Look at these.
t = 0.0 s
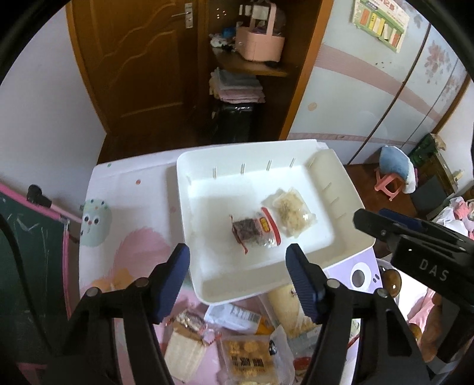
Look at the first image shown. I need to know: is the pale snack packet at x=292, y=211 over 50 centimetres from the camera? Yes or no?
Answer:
no
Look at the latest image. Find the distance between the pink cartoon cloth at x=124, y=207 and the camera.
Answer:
33.3 centimetres
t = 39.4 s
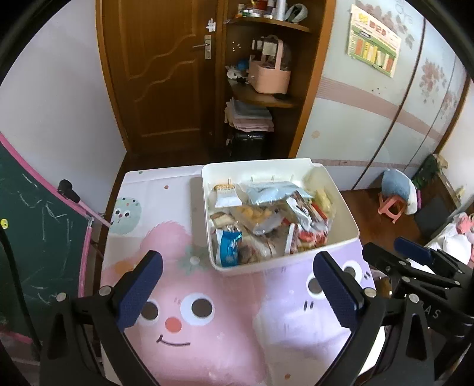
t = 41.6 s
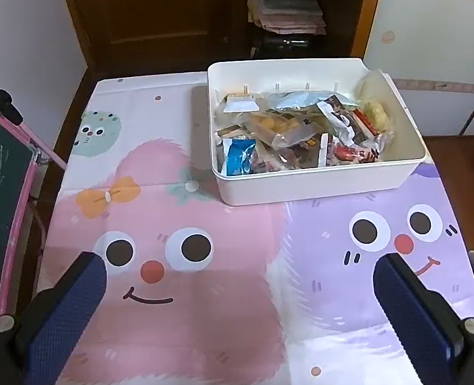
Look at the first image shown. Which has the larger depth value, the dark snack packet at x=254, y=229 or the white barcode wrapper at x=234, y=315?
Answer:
the dark snack packet
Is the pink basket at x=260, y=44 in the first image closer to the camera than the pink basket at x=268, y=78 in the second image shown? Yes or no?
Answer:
yes
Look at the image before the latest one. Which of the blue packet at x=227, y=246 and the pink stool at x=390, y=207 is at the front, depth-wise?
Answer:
the blue packet
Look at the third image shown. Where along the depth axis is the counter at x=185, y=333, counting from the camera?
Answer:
37.7 centimetres
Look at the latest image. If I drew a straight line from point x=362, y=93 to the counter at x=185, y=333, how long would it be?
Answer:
52.1 centimetres
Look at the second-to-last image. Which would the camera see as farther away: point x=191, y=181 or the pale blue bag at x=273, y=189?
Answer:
point x=191, y=181
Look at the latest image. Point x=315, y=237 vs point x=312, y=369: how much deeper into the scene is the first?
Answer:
9.6 centimetres
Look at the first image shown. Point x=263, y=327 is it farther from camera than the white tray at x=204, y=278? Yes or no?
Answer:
no
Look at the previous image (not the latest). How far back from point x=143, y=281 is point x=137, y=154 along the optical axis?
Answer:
142.9 centimetres
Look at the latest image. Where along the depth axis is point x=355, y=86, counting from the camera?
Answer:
57.9 centimetres
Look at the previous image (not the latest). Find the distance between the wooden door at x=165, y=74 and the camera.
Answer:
100.8 centimetres
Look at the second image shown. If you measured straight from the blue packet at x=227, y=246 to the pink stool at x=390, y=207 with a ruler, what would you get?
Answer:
178.0 centimetres
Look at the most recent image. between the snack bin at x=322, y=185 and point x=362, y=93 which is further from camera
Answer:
point x=362, y=93
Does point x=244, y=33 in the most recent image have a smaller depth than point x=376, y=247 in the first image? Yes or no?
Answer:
no
